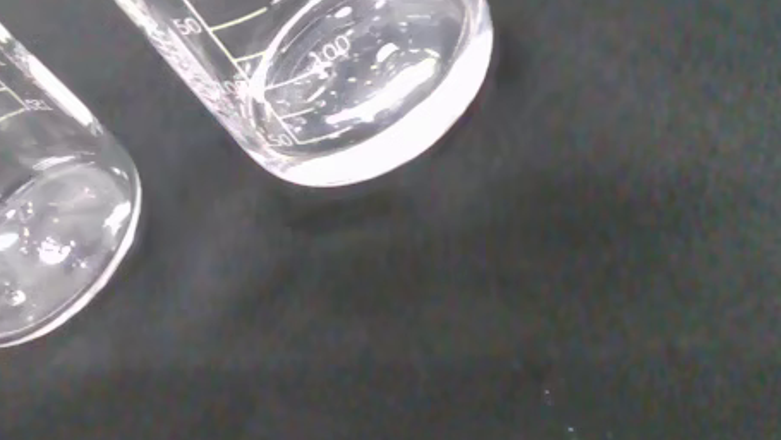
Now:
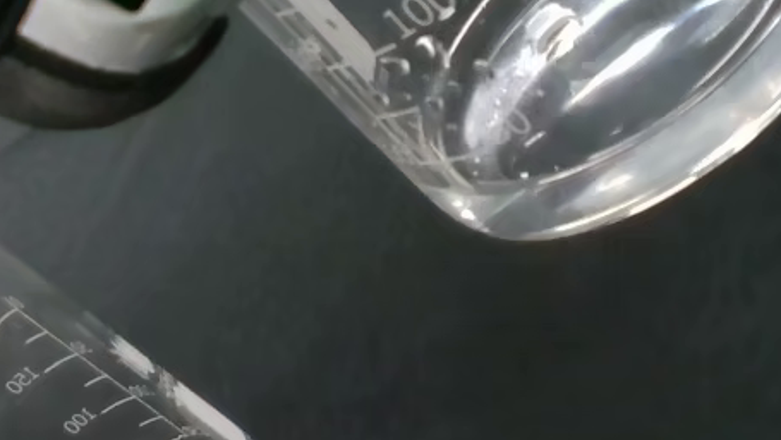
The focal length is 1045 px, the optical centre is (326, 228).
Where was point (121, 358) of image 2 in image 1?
out of view
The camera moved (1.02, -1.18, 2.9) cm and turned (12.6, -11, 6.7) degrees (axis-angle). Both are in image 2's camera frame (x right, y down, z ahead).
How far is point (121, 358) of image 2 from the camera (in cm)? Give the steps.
Match in image 1: out of view, so can't triangulate
Estimated depth ≈ 20.1 cm
